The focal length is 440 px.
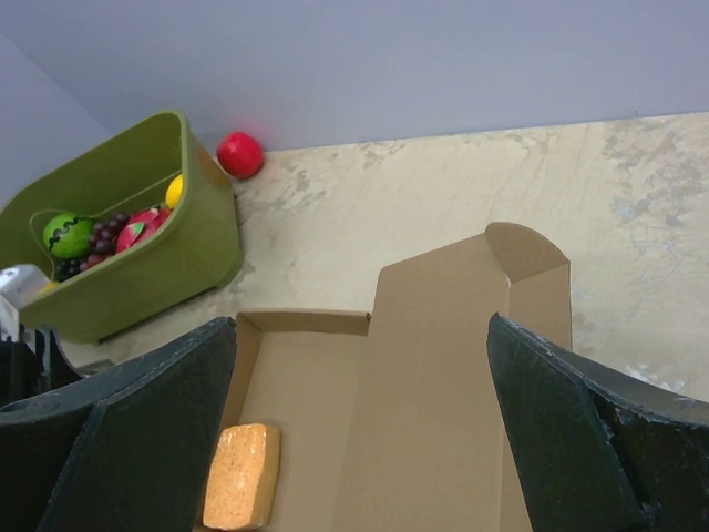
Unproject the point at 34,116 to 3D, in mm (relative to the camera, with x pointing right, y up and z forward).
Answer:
(-574, 272, 752)

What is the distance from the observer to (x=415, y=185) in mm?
643

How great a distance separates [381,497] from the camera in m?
0.373

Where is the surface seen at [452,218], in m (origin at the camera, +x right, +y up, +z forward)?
(0.122, 0.073, 0.594)

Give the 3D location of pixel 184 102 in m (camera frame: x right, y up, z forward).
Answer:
(-0.312, 0.298, 0.756)

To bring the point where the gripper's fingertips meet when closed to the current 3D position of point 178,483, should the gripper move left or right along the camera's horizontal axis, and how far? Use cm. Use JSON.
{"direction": "left", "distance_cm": 4.3}

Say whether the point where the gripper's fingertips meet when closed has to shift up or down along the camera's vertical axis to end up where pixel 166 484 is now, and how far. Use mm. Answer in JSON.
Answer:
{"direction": "down", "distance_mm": 30}

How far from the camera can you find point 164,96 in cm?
75.4

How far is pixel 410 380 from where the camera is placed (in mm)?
403

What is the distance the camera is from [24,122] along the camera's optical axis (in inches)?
29.13

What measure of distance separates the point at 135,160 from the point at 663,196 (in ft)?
2.536

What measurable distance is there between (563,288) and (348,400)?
29.6 cm

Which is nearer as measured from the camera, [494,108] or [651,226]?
[651,226]

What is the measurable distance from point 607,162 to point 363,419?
1.440 feet

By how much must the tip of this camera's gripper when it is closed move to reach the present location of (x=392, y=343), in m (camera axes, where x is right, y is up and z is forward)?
(0.031, -0.053, 0.293)

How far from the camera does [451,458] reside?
0.337 meters

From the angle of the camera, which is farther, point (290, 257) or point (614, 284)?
point (290, 257)

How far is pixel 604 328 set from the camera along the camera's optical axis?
458 mm

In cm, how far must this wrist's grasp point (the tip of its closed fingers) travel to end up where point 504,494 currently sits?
22.0

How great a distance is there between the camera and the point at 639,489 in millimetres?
67

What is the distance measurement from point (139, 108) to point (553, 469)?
0.906m

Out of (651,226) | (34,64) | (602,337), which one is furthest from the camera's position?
(34,64)

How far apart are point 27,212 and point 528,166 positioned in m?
0.813

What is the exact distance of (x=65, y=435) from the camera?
0.211 feet

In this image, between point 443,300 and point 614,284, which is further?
point 614,284

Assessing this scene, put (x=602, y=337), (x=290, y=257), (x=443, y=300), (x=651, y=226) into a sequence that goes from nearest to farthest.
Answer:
(x=443, y=300) < (x=602, y=337) < (x=651, y=226) < (x=290, y=257)

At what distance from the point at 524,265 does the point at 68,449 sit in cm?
33.5
